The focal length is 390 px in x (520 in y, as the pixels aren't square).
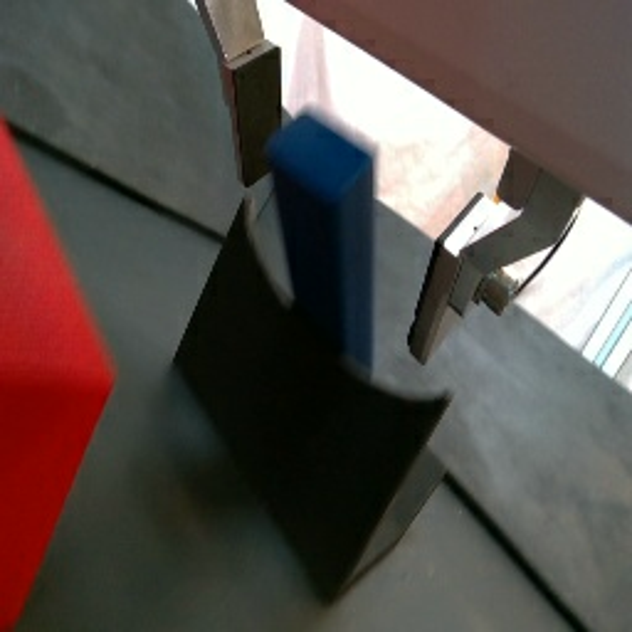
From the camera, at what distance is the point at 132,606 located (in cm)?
10.0

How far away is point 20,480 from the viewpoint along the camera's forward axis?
67 millimetres

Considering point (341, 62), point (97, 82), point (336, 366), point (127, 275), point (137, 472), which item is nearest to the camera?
point (137, 472)

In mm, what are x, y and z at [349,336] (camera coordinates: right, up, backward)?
(16, -5, -155)

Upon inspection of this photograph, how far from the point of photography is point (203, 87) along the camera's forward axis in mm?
457

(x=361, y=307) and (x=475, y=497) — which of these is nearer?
(x=361, y=307)

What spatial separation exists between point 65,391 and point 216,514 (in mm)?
89

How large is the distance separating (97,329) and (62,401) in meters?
0.127

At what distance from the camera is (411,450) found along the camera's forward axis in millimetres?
136

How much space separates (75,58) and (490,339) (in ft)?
1.468

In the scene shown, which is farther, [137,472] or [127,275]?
[127,275]

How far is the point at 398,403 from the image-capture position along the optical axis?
0.139 meters

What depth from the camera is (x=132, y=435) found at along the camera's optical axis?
144mm

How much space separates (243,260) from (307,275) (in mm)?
53

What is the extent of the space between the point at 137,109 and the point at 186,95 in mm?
73

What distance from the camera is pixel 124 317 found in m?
0.204

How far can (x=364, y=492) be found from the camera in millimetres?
143

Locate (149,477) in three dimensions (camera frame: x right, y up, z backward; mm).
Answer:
(-56, -42, -135)

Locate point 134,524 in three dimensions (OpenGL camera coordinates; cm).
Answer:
(-5.3, -4.7, -11.8)

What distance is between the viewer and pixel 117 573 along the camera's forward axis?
4.06 inches

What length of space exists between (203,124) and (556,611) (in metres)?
0.483

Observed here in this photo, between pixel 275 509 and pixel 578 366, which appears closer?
pixel 275 509

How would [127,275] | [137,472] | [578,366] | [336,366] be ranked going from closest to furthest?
[137,472], [336,366], [127,275], [578,366]
